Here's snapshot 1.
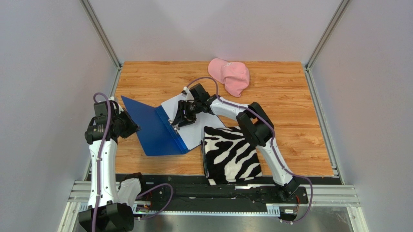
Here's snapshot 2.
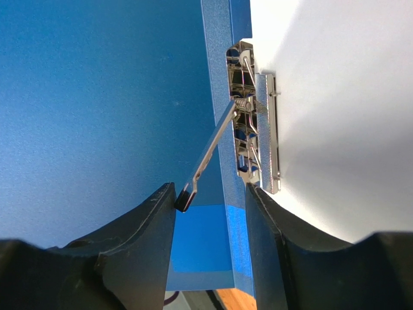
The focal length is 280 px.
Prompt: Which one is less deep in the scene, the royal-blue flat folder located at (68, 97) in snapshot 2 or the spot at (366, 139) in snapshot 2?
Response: the spot at (366, 139) in snapshot 2

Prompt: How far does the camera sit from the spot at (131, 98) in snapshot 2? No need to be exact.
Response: about 197 millimetres

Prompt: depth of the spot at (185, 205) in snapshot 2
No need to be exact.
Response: about 140 millimetres

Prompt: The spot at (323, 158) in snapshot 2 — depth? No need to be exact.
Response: about 127 millimetres

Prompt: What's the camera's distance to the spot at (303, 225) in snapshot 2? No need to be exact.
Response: about 84 millimetres

